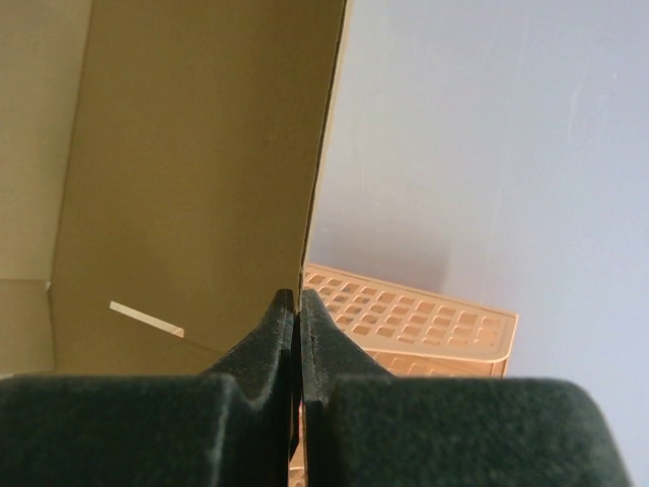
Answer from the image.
[INFO] camera-nearest of the spot at x=539, y=287 and the spot at x=10, y=187: The spot at x=10, y=187.
[INFO] the spot at x=450, y=176 z-depth: 46.7 cm.
[INFO] line length the spot at x=481, y=188 to the spot at x=10, y=187: 40.3 cm.
[INFO] the spot at x=481, y=188 depth from viewpoint: 45.9 cm.
[INFO] the spot at x=628, y=363 range from camera: 46.3 cm.
